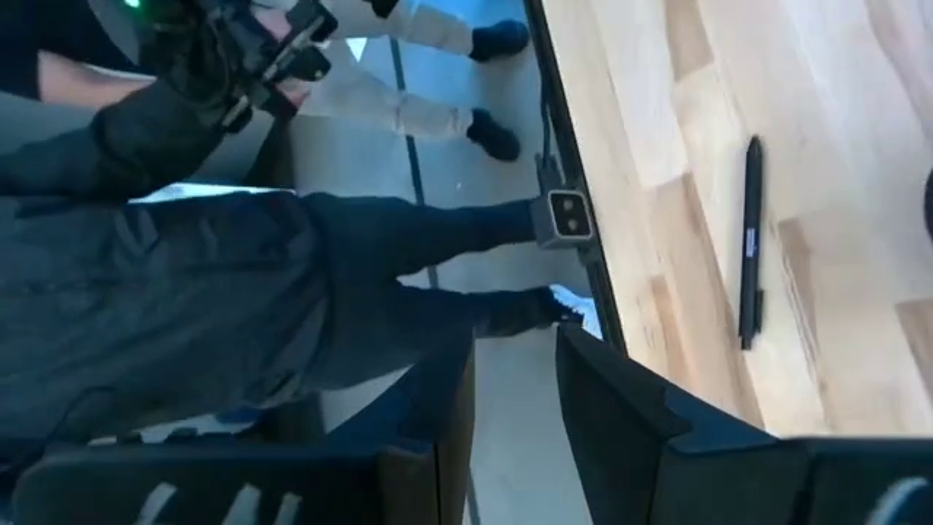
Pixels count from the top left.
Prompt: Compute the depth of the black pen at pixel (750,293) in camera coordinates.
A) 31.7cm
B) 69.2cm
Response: A)

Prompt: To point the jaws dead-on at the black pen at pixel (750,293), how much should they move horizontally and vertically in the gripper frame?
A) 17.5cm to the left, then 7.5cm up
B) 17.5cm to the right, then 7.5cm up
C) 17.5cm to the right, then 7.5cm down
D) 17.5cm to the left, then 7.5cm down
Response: C)

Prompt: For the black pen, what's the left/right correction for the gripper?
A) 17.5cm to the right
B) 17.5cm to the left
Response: A)

